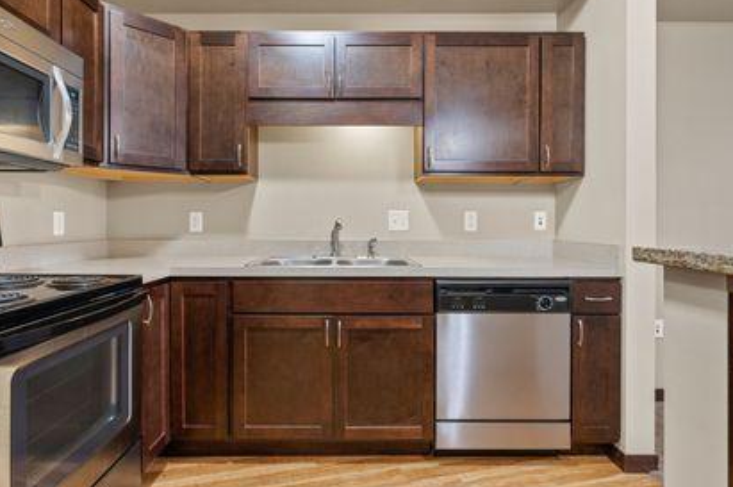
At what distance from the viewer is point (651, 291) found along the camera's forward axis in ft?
8.22

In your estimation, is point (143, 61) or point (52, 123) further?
point (143, 61)

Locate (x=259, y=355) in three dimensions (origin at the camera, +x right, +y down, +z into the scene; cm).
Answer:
(-50, 52, 248)

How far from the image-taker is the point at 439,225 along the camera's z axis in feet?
10.4

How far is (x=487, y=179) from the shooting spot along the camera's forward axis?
2.91m

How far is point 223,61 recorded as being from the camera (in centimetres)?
275

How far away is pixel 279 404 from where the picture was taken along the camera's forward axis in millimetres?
2486

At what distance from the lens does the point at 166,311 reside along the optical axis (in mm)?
2411

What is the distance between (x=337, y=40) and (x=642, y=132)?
5.01 ft

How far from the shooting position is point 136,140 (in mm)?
2491

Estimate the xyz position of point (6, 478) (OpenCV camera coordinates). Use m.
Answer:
(-0.84, 0.55, 1.23)

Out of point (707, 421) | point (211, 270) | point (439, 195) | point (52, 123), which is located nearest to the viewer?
point (707, 421)

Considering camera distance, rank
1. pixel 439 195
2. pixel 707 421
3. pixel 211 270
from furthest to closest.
pixel 439 195
pixel 211 270
pixel 707 421

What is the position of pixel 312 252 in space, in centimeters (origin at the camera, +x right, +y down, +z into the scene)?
(-31, 5, 311)

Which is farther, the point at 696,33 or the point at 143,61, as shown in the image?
the point at 696,33

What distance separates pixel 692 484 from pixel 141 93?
2.54 meters

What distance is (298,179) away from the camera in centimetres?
312

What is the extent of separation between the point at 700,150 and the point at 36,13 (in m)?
3.61

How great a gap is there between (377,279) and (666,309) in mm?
1367

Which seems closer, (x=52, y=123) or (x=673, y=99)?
(x=52, y=123)

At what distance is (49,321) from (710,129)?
12.2 ft

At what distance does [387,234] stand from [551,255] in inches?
37.9

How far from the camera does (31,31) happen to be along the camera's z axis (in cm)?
170
